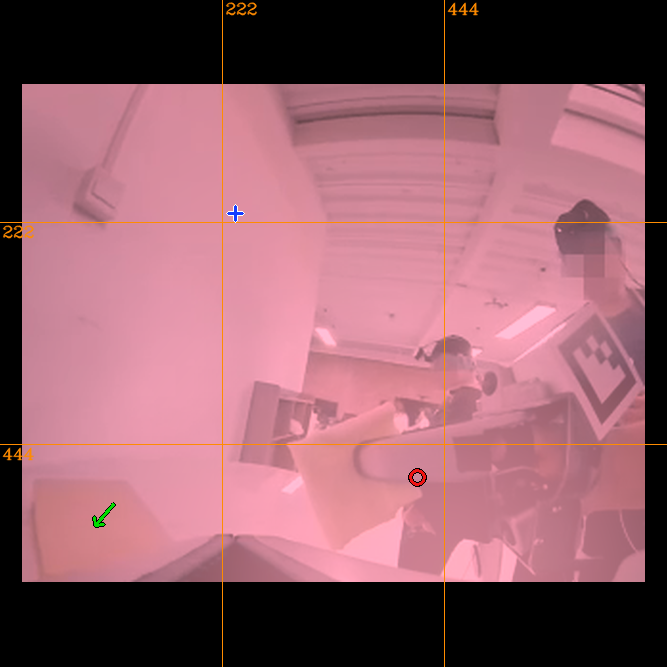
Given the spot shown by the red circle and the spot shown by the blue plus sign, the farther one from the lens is the spot shown by the blue plus sign.
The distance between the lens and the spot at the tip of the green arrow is 20.2 centimeters.
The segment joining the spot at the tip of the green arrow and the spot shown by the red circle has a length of 33.8 centimeters.
